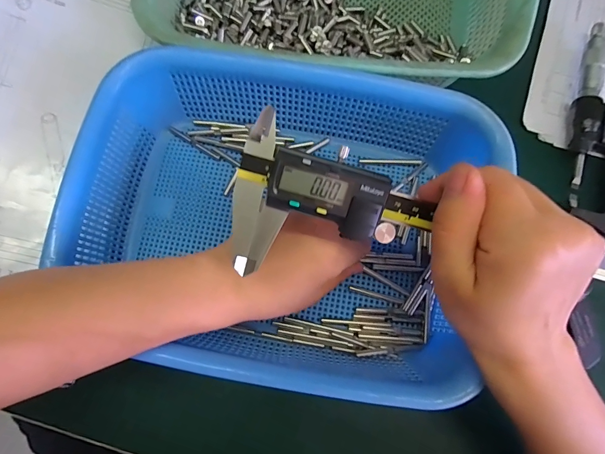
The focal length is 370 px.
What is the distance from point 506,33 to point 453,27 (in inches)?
3.29

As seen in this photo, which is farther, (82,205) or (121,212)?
(121,212)

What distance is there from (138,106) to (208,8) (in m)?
0.12

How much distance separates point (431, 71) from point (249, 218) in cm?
17.6

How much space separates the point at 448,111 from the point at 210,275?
0.20 metres

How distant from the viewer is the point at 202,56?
259 millimetres

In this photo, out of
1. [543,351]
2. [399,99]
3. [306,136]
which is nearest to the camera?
[543,351]

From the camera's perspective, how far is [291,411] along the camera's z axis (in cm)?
42.5

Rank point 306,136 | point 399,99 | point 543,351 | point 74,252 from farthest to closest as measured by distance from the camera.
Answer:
point 306,136 → point 399,99 → point 74,252 → point 543,351

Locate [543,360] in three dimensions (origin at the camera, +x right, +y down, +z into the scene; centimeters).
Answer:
(12.1, 6.7, 18.8)

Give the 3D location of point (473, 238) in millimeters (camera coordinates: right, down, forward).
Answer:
(78, 5, 170)

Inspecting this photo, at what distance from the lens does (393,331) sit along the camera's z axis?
0.919 ft

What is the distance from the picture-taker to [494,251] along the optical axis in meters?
0.16

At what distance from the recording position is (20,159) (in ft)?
0.88

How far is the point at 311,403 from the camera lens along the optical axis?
42.4 centimetres

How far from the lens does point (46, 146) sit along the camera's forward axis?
27.4cm

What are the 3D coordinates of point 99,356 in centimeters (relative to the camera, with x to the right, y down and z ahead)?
(-10.5, 6.7, 18.6)

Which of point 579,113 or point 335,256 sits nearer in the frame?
point 335,256

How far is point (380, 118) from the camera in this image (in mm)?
289

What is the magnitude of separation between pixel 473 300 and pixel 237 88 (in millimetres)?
221

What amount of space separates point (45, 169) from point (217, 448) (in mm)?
338

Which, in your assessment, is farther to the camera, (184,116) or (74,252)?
(184,116)

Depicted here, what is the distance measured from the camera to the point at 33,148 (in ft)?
0.89
